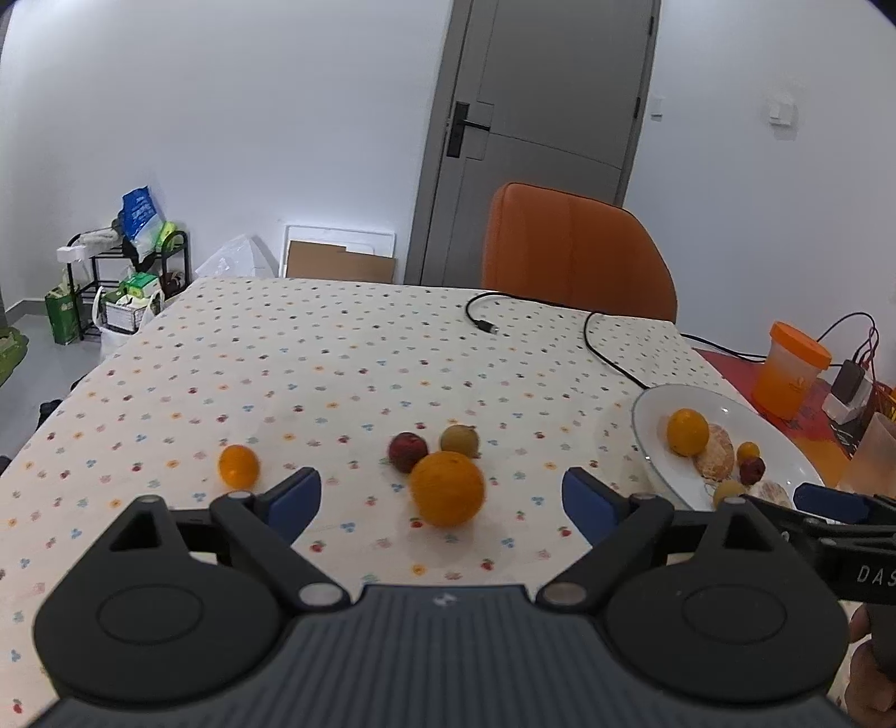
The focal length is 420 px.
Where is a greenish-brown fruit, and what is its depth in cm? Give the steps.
Pixel: (460, 440)
Endpoints: (442, 434), (479, 444)
Apparent size = √((479 − 442)² + (444 − 434)²) = 38 px
Real size ≈ 2.5 cm
Depth = focal length × real size ÷ apparent size = 420 × 2.5 ÷ 38 = 27.6 cm
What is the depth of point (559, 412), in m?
0.340
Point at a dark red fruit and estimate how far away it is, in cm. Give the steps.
Pixel: (407, 451)
Endpoints: (391, 465), (419, 436)
Apparent size = √((419 − 391)² + (465 − 436)²) = 40 px
Real size ≈ 2.5 cm
Depth = focal length × real size ÷ apparent size = 420 × 2.5 ÷ 40 = 26.2 cm
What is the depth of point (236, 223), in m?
1.544
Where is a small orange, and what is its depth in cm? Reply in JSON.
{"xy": [238, 465], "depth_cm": 20.9}
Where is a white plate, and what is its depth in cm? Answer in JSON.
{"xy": [650, 426], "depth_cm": 30.1}
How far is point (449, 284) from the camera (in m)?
1.784
